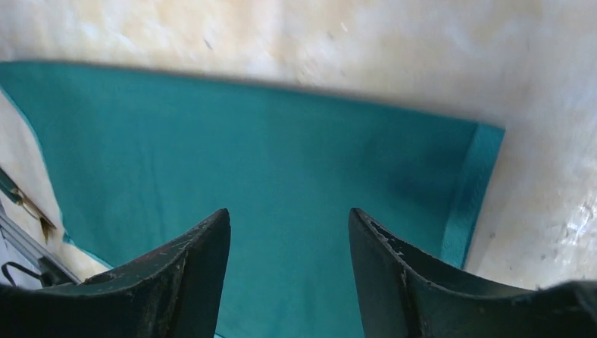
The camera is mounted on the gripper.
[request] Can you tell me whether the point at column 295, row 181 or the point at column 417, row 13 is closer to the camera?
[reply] the point at column 417, row 13
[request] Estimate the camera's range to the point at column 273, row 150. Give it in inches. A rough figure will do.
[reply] 8 inches
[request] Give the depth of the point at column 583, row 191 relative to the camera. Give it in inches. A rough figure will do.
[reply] 5 inches
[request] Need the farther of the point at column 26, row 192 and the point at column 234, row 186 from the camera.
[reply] the point at column 26, row 192
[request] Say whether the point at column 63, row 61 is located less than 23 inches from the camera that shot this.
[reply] yes
